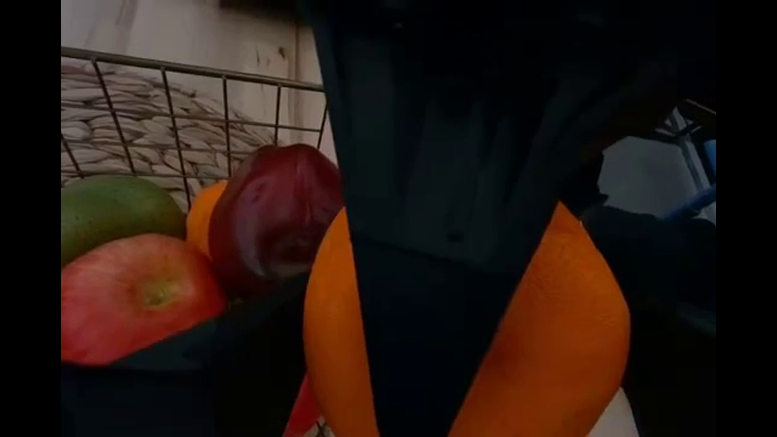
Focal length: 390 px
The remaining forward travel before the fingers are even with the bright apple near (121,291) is 5.5cm.
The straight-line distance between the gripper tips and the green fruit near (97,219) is 20.4cm.
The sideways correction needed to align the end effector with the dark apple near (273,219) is 8.6cm left.
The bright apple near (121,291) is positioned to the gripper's left.
